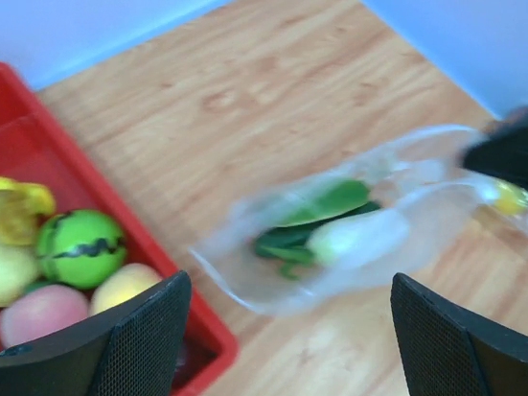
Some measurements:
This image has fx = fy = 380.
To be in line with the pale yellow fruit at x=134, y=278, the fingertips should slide 6.0 inches left.
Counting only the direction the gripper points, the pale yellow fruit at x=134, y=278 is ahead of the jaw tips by 4.7 inches.
